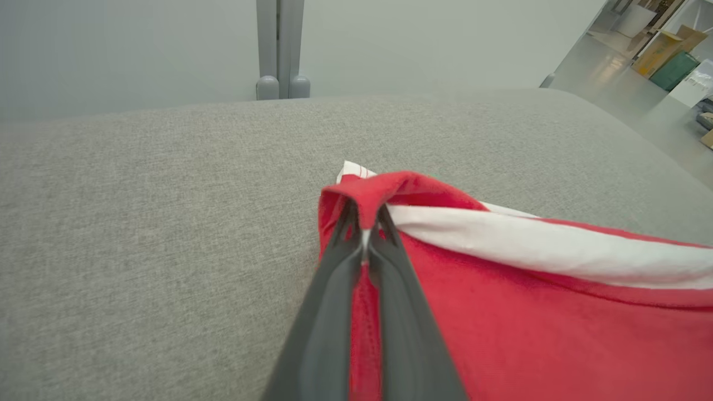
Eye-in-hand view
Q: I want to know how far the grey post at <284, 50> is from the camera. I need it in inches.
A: 19.3
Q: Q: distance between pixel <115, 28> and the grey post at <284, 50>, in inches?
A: 9.7
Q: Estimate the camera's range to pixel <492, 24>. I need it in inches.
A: 25.8
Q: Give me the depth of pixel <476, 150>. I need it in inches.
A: 10.2
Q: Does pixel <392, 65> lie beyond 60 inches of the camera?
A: No.
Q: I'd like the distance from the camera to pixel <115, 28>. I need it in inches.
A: 14.0
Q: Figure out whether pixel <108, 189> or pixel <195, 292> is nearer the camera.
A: pixel <195, 292>
